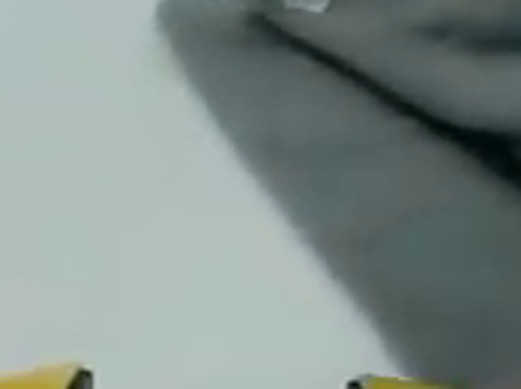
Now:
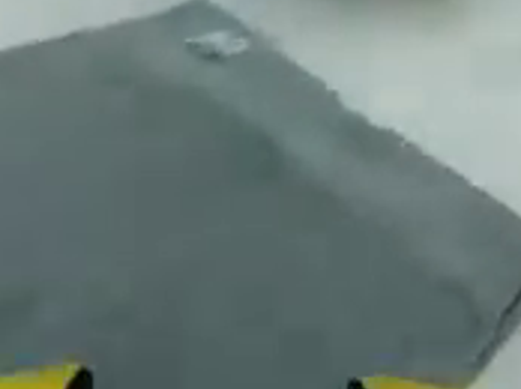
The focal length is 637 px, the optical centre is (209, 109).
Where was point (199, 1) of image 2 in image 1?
out of view
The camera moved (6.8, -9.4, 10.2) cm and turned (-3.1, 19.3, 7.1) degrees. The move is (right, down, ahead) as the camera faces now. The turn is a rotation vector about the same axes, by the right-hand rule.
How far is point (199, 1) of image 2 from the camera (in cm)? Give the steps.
Same point in image 1: out of view, so can't triangulate
Estimated depth: about 54.0 cm
